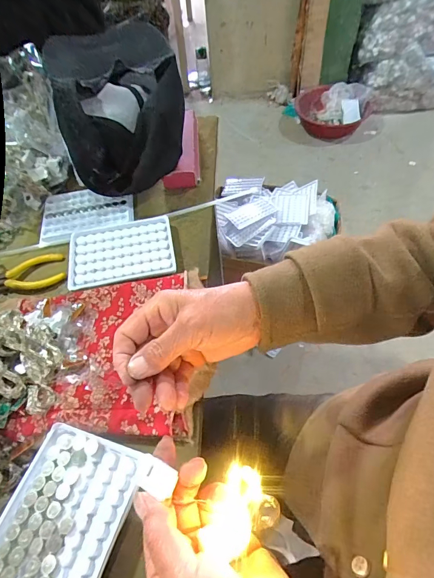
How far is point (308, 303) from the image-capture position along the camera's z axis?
287 mm

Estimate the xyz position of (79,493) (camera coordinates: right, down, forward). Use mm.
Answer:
(-112, 167, 287)

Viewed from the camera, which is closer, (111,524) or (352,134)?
(111,524)

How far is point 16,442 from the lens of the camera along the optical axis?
31.2cm

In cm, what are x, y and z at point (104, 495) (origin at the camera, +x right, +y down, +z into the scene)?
(-9.2, 16.8, 28.7)

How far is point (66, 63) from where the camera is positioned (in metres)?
0.488

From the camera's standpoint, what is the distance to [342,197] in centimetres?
146.5

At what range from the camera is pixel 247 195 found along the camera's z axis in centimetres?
106.6

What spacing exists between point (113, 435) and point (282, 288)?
0.658 ft

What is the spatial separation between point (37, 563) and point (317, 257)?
31.5 centimetres

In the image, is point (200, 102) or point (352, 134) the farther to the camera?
point (200, 102)

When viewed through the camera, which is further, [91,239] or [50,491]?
[91,239]

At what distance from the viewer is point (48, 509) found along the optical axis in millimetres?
277

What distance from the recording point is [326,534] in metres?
0.317

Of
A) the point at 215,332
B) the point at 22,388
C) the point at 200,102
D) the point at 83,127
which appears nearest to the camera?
the point at 215,332

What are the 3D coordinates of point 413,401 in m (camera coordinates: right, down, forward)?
(0.198, 0.114, 0.355)

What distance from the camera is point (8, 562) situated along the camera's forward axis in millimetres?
259

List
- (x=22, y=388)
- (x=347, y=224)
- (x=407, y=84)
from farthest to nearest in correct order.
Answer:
1. (x=407, y=84)
2. (x=347, y=224)
3. (x=22, y=388)

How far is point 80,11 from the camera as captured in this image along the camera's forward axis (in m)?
0.697

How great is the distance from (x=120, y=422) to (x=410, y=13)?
189.4 cm

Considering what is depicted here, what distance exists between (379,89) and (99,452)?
1.944 meters

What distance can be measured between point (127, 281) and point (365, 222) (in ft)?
4.151

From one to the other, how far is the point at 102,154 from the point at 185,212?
12.9cm
